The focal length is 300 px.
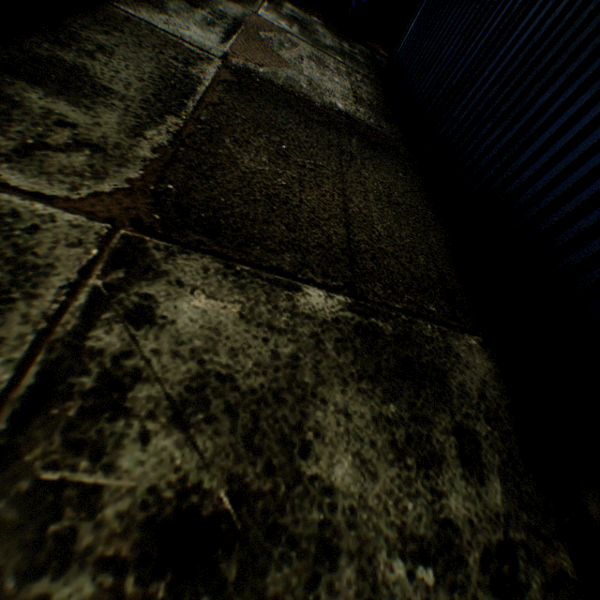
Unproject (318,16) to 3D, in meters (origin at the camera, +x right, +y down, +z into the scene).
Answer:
(0.71, -10.97, 11.60)

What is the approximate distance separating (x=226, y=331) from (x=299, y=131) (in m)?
3.94

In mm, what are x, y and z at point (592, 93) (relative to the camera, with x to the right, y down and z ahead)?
(3326, -2347, 3406)

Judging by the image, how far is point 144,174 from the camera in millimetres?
2855

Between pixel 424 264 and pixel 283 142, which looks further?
pixel 283 142

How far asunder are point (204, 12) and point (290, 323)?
762 centimetres

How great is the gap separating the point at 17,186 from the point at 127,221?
2.52 feet

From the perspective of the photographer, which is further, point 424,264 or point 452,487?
point 424,264

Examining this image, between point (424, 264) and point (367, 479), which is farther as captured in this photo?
point (424, 264)

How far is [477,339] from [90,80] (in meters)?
5.30

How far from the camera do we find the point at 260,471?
180 centimetres

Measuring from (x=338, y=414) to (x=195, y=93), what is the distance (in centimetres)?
455

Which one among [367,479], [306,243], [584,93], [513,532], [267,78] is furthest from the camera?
[267,78]

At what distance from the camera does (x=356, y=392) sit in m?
2.40

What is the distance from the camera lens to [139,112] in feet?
11.1

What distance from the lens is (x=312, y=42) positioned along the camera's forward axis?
8719mm

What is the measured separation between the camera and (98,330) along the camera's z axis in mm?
1895

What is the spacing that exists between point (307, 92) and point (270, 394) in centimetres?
625

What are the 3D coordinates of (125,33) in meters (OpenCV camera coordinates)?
(-2.54, -3.88, 4.36)

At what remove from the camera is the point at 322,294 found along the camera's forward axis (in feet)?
9.46

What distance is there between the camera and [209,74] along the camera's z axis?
185 inches

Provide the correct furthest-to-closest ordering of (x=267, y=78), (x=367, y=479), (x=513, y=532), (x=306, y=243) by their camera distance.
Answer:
(x=267, y=78), (x=306, y=243), (x=513, y=532), (x=367, y=479)

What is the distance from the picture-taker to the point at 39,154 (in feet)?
8.21
